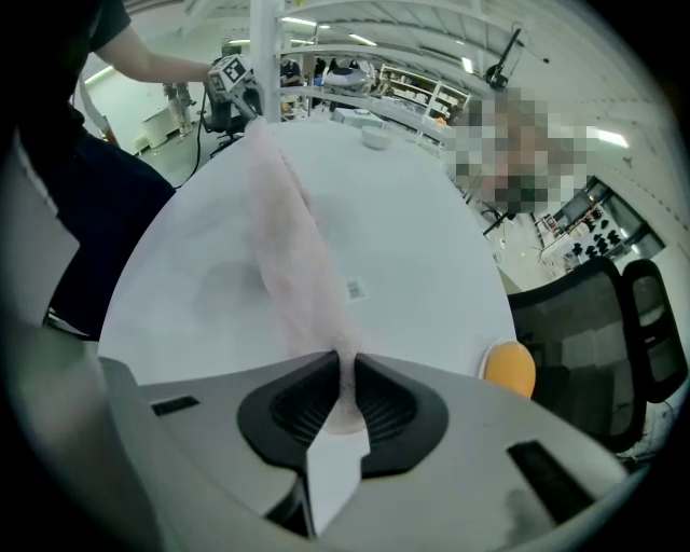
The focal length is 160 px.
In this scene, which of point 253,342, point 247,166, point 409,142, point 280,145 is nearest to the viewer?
point 253,342

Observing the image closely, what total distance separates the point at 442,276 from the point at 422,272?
37 mm

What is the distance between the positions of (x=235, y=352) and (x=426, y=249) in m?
0.289

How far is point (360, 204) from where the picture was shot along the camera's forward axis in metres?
0.267

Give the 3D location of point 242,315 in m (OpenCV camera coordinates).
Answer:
(-0.114, 0.049, 0.157)

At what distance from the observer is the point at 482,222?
2233mm

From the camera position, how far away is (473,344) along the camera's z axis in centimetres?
17.7

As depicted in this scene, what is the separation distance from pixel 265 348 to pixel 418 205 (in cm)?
34.8

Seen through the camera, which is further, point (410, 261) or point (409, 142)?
point (409, 142)

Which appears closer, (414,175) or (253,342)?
(253,342)

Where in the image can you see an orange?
[509,369]

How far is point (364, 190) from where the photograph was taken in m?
0.290

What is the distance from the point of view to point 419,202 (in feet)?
1.004

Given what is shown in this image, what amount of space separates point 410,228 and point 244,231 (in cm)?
26.0

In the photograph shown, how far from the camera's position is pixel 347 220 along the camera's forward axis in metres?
0.243

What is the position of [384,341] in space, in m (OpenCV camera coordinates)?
(0.042, 0.078, 0.168)

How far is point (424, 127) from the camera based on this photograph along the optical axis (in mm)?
816

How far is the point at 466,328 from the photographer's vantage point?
0.188 meters
